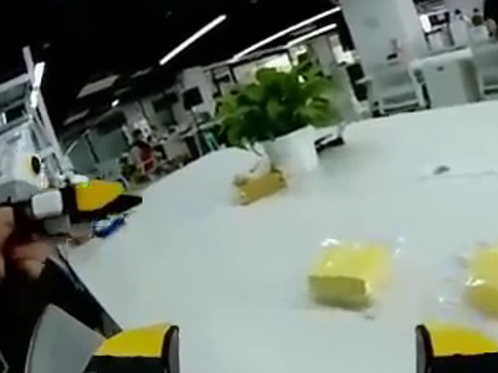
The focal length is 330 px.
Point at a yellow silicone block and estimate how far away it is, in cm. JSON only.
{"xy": [348, 275], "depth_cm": 38.7}
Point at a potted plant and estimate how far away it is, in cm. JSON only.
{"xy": [274, 113], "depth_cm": 84.1}
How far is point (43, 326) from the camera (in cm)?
26.6
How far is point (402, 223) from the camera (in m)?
0.526
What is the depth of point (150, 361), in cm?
8.0
